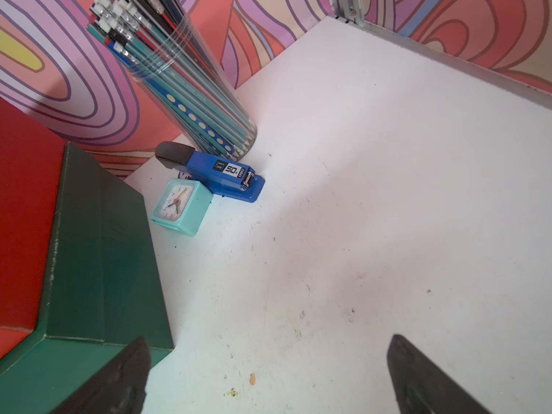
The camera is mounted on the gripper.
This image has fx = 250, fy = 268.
the small teal clock width estimate - 0.063 meters
camera range to the dark green shoebox - 0.206 meters
the small teal clock camera distance - 0.300 meters
